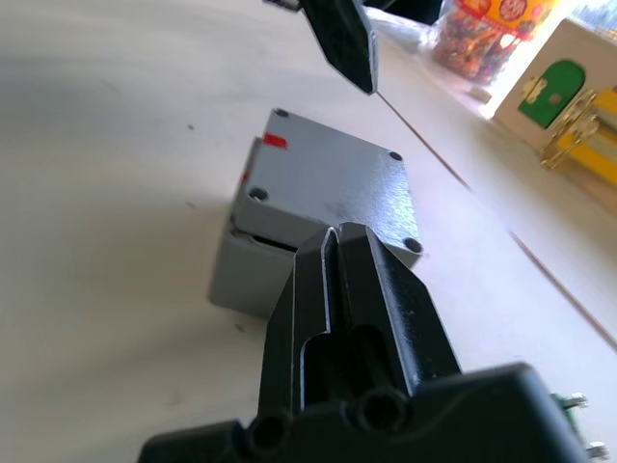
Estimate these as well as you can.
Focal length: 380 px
Quick one: the spot at (276, 264) nearer the lens than the spot at (218, 428)? Reply YES or NO. -> NO.
Depth estimate for the spot at (438, 165), please. -> Approximately 11.8 inches.
How far does the camera sit from the spot at (260, 142)? -> Approximately 5.9 inches.
